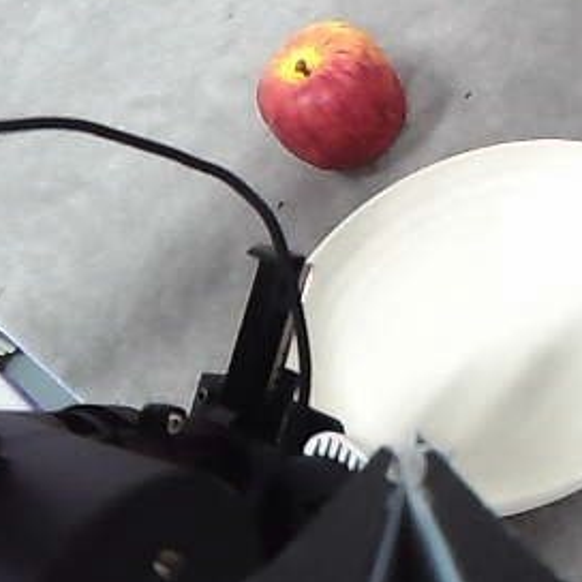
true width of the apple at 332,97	3.0 inches
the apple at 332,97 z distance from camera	19.1 inches
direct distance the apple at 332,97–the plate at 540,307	5.9 inches
